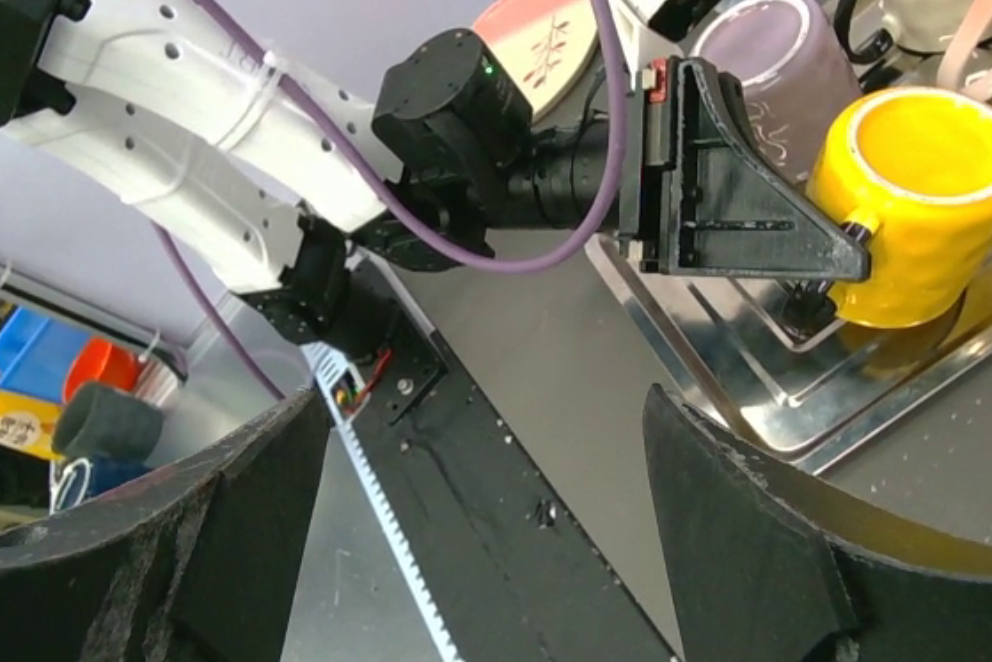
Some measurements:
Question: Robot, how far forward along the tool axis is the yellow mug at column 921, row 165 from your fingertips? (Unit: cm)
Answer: 16.9

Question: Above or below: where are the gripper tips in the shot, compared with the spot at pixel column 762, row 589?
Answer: Above

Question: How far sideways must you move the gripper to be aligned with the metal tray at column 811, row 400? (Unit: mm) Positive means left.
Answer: -174

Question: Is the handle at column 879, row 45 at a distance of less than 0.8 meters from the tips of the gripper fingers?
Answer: Yep

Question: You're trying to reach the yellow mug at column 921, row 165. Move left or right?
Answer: right

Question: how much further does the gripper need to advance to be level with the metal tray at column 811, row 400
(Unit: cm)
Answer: 12.5

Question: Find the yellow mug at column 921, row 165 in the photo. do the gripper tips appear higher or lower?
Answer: Lower

